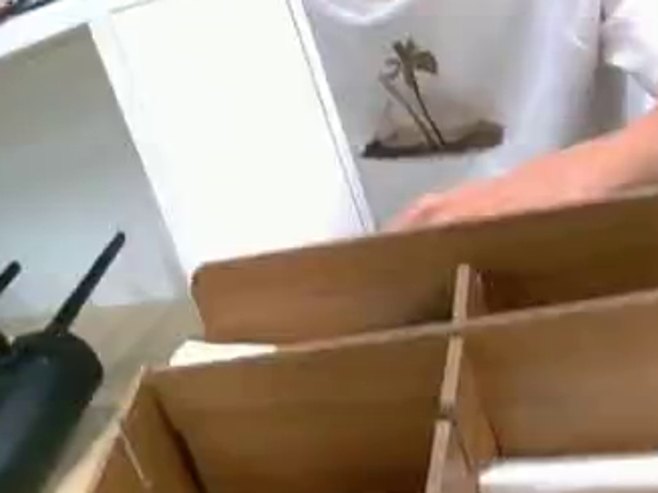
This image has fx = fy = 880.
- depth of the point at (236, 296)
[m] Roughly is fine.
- 0.29 meters.
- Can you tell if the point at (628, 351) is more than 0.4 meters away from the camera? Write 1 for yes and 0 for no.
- 0
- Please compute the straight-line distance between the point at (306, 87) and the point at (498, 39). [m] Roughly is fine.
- 0.30 meters.
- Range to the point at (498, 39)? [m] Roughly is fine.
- 0.84 meters.
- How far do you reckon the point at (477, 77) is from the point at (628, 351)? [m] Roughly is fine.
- 0.67 meters.
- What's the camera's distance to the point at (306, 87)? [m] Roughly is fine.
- 0.60 meters.
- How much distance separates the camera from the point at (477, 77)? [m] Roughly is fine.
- 0.86 meters.
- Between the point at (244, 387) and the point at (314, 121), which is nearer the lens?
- The point at (244, 387).
